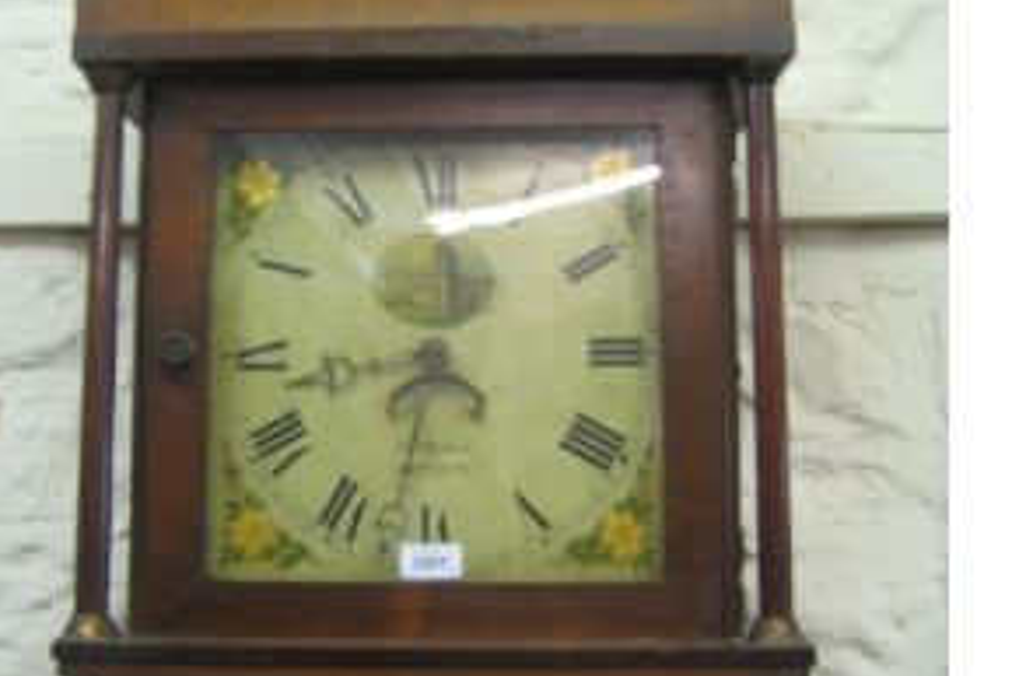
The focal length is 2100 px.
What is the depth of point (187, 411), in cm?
140.4
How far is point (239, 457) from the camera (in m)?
1.41
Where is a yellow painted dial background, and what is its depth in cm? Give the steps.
Location: (481, 348)
Opposite edges: (215, 278), (660, 453)
Apparent span = √((660 - 215)² + (453 - 278)²) = 478 px
Actual span ≈ 32.0 cm
Distance from the camera = focal length × actual span / apparent span = 2100 × 32.0 / 478 = 140.6 cm
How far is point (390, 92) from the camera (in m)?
1.42
